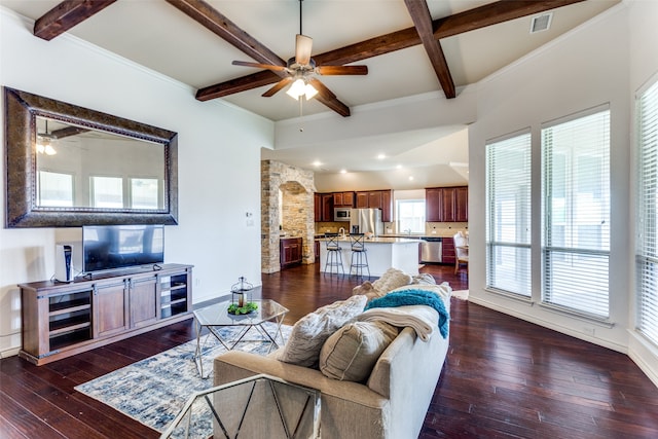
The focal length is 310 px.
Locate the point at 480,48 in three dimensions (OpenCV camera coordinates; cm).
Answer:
(181, -203, 371)

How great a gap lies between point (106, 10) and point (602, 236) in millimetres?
5451

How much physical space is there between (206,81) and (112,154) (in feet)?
5.36

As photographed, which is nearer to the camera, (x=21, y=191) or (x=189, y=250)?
(x=21, y=191)

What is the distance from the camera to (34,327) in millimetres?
2857

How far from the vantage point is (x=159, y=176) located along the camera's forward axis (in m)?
4.25

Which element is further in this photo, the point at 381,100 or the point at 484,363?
the point at 381,100

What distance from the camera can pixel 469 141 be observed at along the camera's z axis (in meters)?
4.94

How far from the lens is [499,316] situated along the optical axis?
13.8ft

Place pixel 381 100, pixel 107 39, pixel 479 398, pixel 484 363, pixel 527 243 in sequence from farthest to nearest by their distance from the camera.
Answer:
pixel 381 100 > pixel 527 243 > pixel 107 39 > pixel 484 363 > pixel 479 398

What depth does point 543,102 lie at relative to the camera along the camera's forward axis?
12.5 feet

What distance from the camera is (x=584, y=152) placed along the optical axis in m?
3.41

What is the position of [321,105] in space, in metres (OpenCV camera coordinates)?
(-0.14, -2.02, 5.51)

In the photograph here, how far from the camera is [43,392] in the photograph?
240 cm

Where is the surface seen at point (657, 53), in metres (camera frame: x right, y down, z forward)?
(2.68, -1.35, 2.54)

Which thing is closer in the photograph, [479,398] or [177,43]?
[479,398]

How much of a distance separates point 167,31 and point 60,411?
11.5 feet

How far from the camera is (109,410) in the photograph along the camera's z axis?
2.16 meters

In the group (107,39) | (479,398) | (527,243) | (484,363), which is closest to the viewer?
(479,398)

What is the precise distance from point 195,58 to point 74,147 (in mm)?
1709

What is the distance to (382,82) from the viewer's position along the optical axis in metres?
4.55

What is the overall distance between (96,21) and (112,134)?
3.86 feet

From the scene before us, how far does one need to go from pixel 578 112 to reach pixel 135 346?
5.39m
